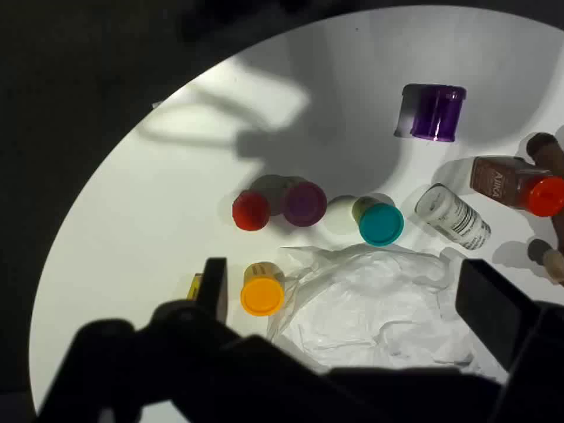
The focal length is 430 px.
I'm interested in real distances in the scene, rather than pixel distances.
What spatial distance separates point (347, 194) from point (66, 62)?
3.344 feet

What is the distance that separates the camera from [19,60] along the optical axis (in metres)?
1.164

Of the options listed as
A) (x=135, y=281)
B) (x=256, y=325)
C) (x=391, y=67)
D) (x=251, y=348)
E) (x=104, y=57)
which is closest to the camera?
(x=251, y=348)

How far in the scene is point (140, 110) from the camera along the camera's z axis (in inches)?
48.97

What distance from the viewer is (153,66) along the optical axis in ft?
3.975

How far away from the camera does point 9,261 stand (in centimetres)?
135.9

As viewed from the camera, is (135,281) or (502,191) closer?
(502,191)

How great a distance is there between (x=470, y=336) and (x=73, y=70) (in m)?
1.173

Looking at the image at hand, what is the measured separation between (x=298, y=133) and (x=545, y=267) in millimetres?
354

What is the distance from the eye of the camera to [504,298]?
0.132 metres

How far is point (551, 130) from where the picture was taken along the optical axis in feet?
1.783

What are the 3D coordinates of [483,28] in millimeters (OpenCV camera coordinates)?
(224, -204, 493)

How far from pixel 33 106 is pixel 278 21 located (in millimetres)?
740

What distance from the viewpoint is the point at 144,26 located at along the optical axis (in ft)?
3.861

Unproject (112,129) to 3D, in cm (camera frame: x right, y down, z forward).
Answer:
(-50.1, -24.2, 125.3)

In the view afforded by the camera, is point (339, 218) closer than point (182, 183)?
No

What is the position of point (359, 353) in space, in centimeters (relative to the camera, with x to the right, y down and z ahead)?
(10.7, 19.8, 60.3)

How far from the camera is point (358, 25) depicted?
47.4cm

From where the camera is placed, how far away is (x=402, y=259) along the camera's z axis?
53.2 cm

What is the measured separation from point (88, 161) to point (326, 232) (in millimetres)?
986

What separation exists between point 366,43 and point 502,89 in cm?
17.4

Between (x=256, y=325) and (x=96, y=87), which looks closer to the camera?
(x=256, y=325)

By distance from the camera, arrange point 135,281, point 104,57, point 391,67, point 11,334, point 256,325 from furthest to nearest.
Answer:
point 11,334 > point 104,57 > point 256,325 > point 135,281 > point 391,67
